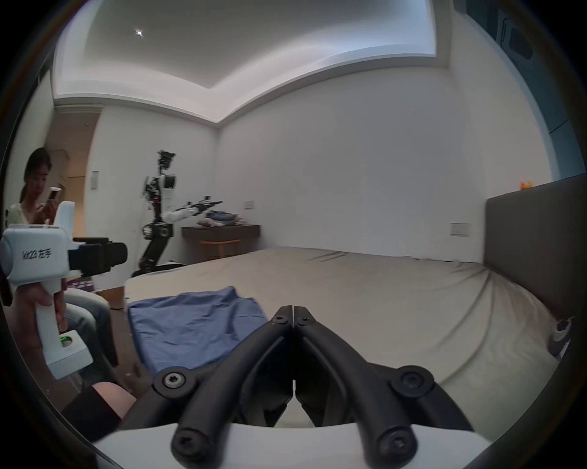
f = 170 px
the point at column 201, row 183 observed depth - 7.5 ft
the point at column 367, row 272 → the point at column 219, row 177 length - 7.8 ft
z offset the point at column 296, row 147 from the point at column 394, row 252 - 1.3 ft
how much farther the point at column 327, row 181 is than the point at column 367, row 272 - 1.8 ft
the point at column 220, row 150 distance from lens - 7.8 ft
